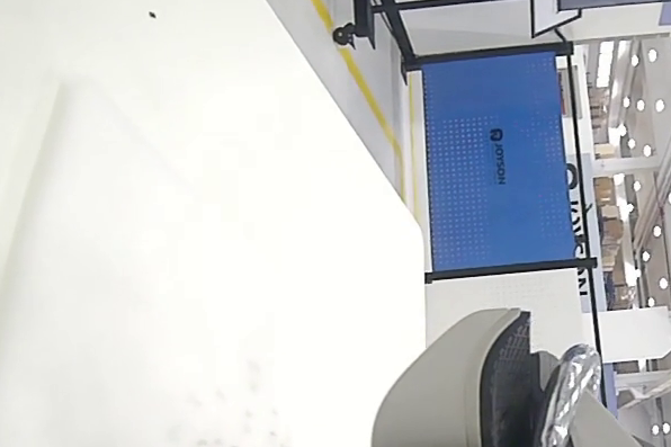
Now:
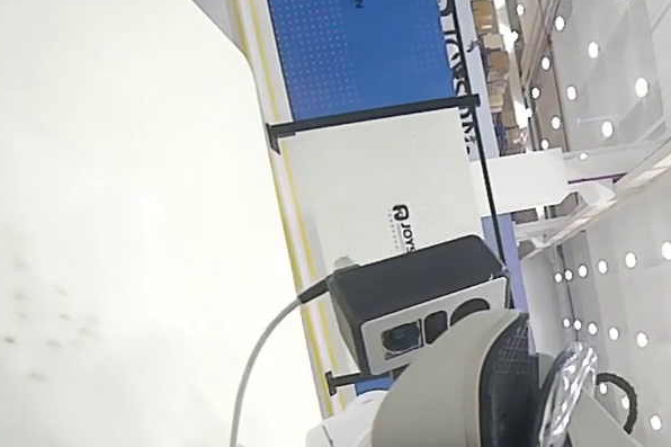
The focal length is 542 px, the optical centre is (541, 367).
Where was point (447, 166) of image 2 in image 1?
[563, 316]
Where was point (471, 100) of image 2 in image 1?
[589, 262]
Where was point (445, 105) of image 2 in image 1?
[566, 265]
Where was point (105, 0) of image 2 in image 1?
[340, 187]
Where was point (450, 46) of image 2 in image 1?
[574, 214]
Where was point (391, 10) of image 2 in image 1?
[527, 186]
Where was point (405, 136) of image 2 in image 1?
[527, 290]
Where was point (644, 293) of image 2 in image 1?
out of view
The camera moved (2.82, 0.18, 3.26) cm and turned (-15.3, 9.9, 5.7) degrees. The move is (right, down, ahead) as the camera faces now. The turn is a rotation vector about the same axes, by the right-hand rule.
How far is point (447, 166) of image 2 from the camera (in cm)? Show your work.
Same point in image 1: (563, 316)
Lens distortion: small
With the camera's turn undone = (563, 316) rotated by (15.3, -9.9, -5.7) degrees = (454, 164)
Shift in x = 454 - 447 = 7 px, too small to triangulate
Estimated depth ≈ 316.9 cm
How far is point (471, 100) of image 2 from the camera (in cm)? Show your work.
Same point in image 1: (589, 262)
Lens distortion: small
With the camera's turn undone = (589, 262) rotated by (15.3, -9.9, -5.7) degrees = (475, 99)
Shift in x = 475 - 471 = 4 px, too small to triangulate
Estimated depth ≈ 313.3 cm
